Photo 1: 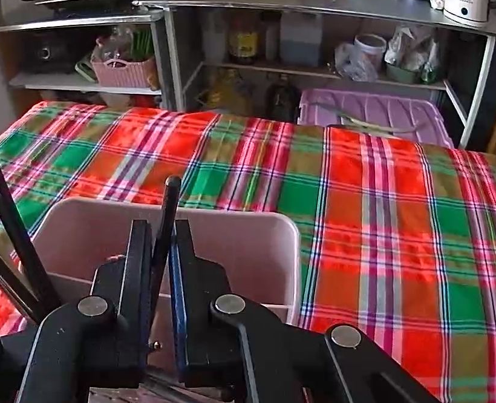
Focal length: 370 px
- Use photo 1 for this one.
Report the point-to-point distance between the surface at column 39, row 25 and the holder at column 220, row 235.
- 118.4 cm
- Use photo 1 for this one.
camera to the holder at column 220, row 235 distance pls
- 22.0 cm
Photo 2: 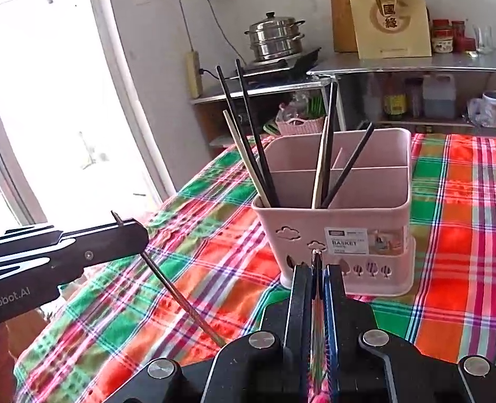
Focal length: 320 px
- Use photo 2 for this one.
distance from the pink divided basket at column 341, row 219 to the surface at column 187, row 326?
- 21.2 cm
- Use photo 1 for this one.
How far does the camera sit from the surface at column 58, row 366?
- 6.0 cm
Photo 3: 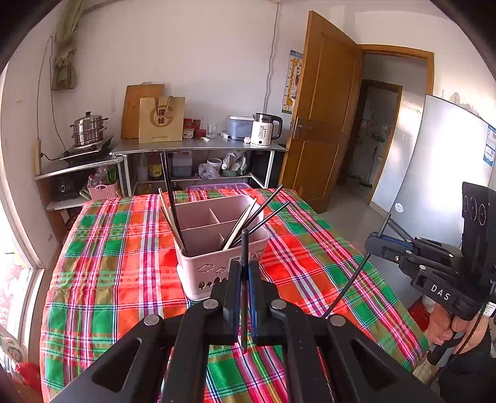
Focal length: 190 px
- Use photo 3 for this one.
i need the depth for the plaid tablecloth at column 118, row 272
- 30.9 cm
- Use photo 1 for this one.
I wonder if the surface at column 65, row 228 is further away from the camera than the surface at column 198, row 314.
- yes
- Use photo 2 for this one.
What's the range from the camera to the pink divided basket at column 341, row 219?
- 26.7 cm
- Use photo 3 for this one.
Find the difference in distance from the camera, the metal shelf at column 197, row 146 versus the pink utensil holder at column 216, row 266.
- 83.6 cm
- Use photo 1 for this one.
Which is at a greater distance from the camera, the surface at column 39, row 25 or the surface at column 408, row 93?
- the surface at column 408, row 93
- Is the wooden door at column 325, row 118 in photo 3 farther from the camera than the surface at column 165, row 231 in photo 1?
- yes
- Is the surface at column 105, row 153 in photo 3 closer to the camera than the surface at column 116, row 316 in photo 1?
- no
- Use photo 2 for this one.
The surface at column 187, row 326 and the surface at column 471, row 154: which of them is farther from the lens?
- the surface at column 471, row 154
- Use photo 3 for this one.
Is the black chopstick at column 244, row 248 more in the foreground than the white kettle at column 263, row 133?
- yes
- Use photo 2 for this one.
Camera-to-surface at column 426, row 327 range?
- 24.6 cm
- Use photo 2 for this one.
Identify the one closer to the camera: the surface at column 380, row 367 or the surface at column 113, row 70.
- the surface at column 380, row 367
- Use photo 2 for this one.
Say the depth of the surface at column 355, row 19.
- 111.2 cm
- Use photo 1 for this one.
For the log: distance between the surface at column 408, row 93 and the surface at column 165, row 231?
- 142.8 cm
